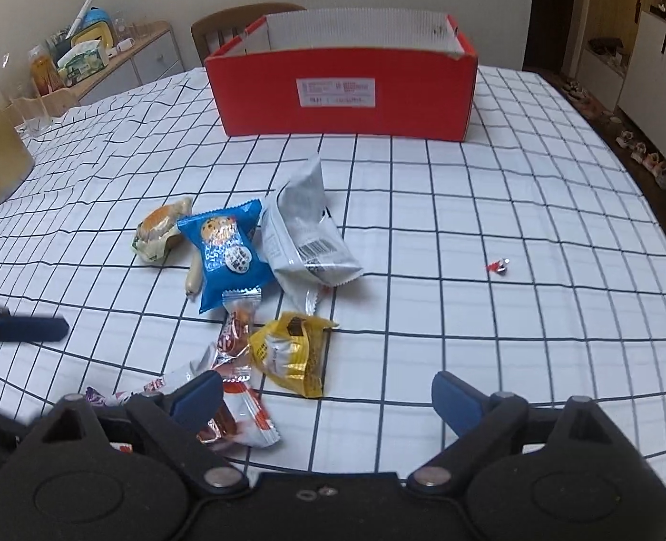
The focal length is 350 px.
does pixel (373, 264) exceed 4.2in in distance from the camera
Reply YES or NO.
YES
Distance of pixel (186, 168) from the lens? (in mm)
Roughly 370mm
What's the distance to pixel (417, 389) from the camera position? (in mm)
Roughly 204mm
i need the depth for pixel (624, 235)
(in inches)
Roughly 10.4in
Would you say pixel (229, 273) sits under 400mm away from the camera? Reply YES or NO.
YES
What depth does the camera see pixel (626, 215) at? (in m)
Roughly 0.280m
